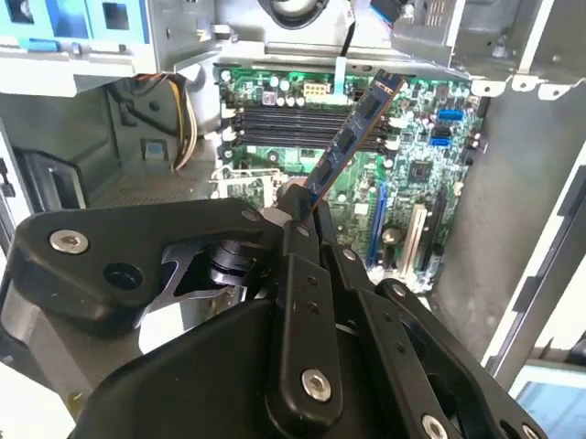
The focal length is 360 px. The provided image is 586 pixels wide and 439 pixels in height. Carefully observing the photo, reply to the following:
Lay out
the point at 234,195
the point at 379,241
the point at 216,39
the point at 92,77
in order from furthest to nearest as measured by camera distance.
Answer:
1. the point at 379,241
2. the point at 234,195
3. the point at 216,39
4. the point at 92,77

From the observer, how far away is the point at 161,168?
0.349m

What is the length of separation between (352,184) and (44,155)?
26.0 cm

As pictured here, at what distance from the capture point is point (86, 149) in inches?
11.91

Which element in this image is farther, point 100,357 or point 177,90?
point 177,90

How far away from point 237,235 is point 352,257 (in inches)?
1.58

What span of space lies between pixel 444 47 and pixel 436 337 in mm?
166

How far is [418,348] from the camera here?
0.098 metres

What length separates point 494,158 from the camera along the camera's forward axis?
319mm

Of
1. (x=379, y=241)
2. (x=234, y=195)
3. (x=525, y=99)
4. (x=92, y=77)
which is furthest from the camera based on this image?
(x=379, y=241)

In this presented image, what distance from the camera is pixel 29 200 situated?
0.707ft

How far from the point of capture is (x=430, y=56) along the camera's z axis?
0.219 m

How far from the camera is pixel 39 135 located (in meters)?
0.228

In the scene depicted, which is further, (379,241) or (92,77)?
(379,241)

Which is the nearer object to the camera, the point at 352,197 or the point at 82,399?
the point at 82,399

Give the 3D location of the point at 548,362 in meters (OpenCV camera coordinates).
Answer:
(0.363, 0.203, 0.506)

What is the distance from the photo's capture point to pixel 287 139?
340 mm

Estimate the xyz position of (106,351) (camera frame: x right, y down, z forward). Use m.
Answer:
(-0.033, 0.024, 0.065)

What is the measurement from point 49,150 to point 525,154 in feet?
1.131

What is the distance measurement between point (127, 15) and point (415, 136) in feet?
0.865

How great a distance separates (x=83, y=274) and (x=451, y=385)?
0.285ft

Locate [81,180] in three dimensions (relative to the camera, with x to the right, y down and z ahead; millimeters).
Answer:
(-131, -24, 222)

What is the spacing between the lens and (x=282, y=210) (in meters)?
0.141
